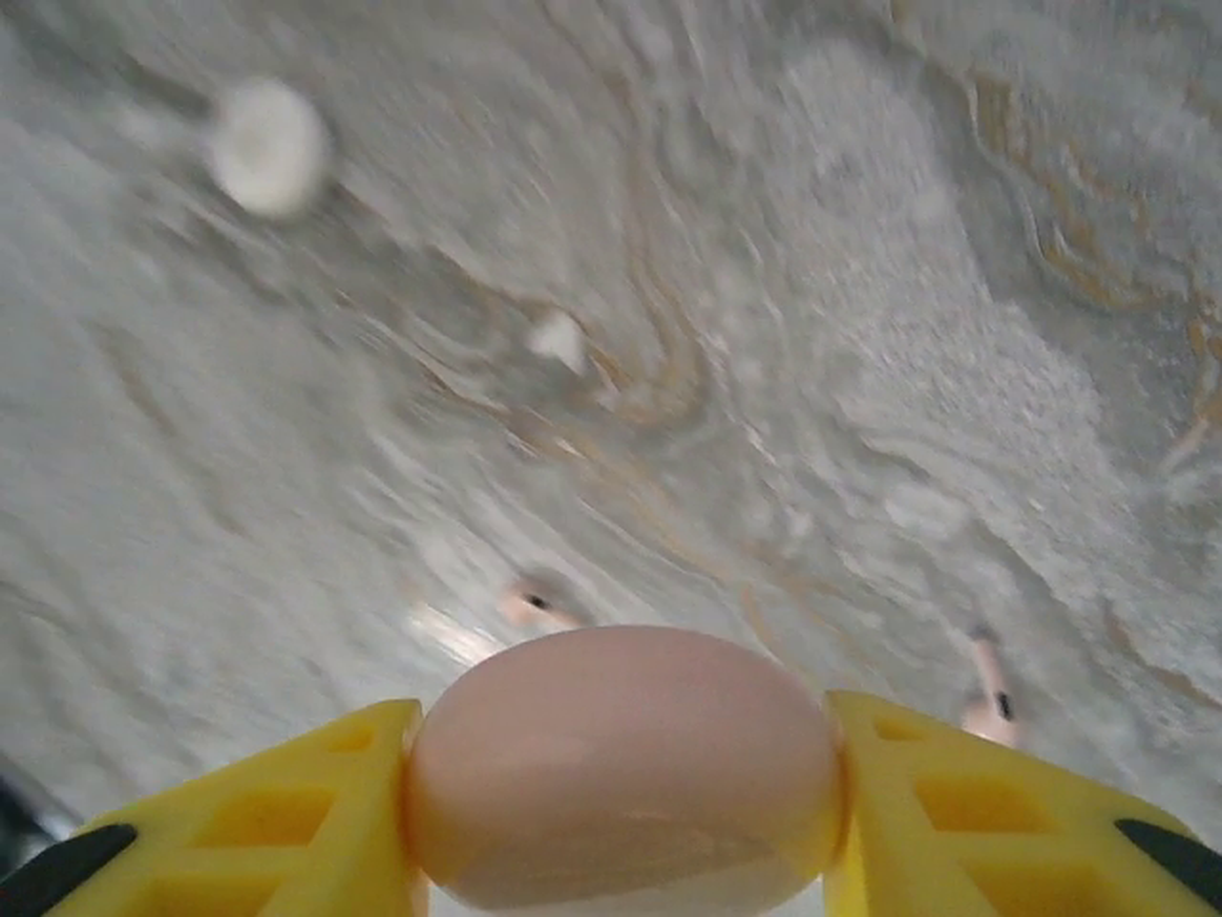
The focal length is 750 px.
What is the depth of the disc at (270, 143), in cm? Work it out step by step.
Physical size ≈ 4.9 cm
Opposite edges: (222, 191), (310, 104)
Size in pixels = sqrt((310 - 222)^2 + (191 - 104)^2) = 124 px
Depth = focal length * physical size / size in pixels = 750 * 4.9 / 124 = 29.6 cm
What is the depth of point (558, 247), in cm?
26.6
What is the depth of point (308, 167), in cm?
28.6
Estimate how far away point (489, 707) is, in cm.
7.3
